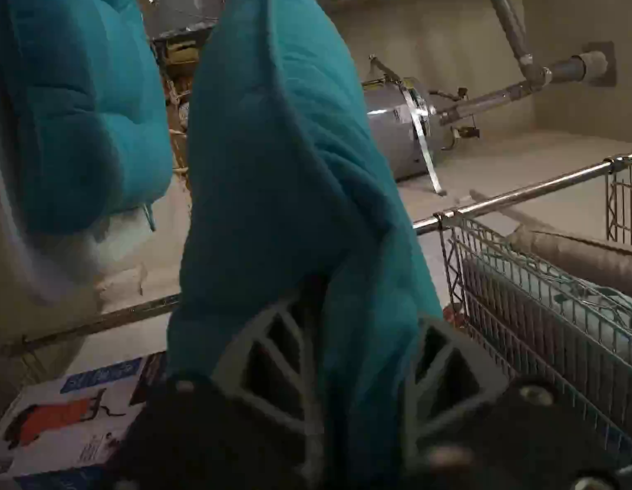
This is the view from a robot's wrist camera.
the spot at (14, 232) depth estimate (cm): 41.2
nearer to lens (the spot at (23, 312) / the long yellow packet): Not in view.
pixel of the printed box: (66, 427)
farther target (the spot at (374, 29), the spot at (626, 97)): spot at (374, 29)
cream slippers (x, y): Cream slippers not found.
